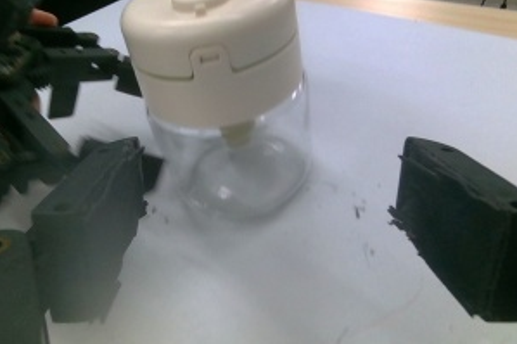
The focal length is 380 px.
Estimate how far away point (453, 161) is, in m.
0.083
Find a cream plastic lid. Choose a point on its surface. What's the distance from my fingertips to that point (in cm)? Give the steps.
Where the fingertips would meet: pixel (267, 165), depth ~ 11.2 cm
Cream plastic lid: pixel (210, 28), depth ~ 13.7 cm
Ahead = object depth - fingertip depth = 13.7 - 11.2 = 2.5 cm
Right of the fingertips ~ -1.9 cm
Down from the fingertips ~ -4.8 cm
Distance = sqrt(ahead**2 + right**2 + down**2) = sqrt(2.5**2 + (-1.9)**2 + (-4.8)**2) = 5.7 cm
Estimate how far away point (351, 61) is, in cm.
31.5
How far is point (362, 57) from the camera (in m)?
0.317
